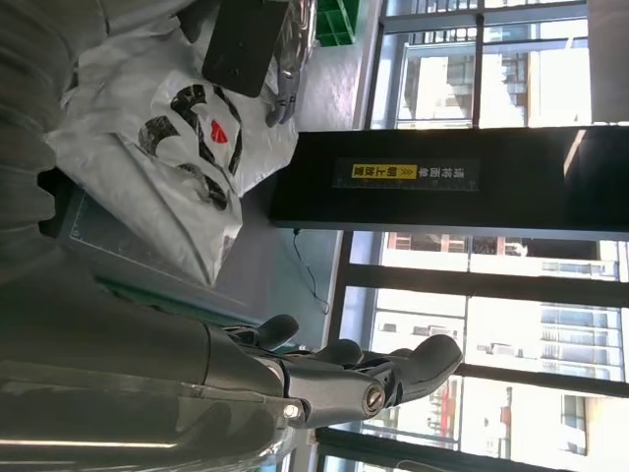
1. Tell me the distance from the camera to point (370, 165). Measure in centimeters. Roughly is fine. Answer in a sentence.
The range from the camera to point (370, 165) is 61 cm.
2. What is the distance between the camera and point (302, 187)? Measure in centimeters. Roughly is fine. Answer in a sentence.
The distance between the camera and point (302, 187) comes out to 64 cm.
3. Depth check: which is nearer the camera, point (576, 156) or point (302, 198)? Answer in a sentence.
Of point (576, 156) and point (302, 198), the lower depth value goes to point (576, 156).
4. Calculate the distance from point (302, 198) to point (572, 182). Measure in centimeters. Roughly is fine. Answer in a sentence.
The distance of point (302, 198) from point (572, 182) is about 36 cm.
